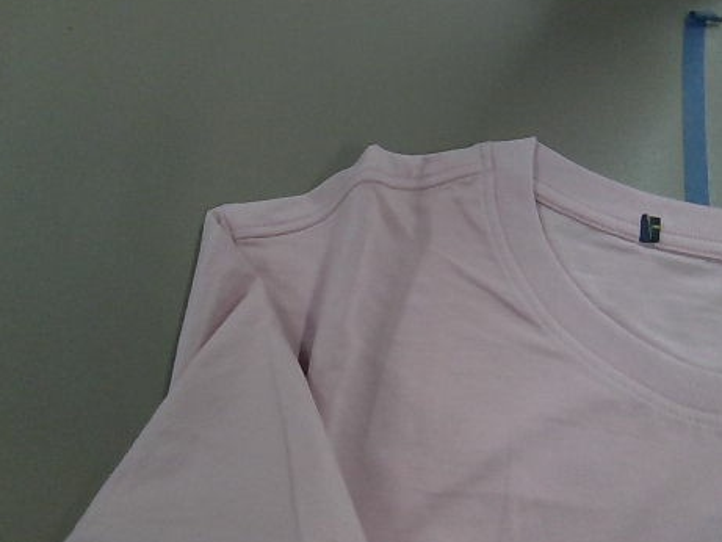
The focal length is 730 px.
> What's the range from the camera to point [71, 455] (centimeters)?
About 25.1 centimeters from the camera.
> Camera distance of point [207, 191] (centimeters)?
It's about 29.7 centimeters away.
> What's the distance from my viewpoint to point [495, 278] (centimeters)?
Roughly 28.3 centimeters from the viewpoint.
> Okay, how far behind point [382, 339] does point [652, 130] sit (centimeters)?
Approximately 4.6 centimeters.
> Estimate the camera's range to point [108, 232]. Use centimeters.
About 28.8 centimeters.
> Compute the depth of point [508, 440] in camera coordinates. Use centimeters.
The depth is 25.7 centimeters.
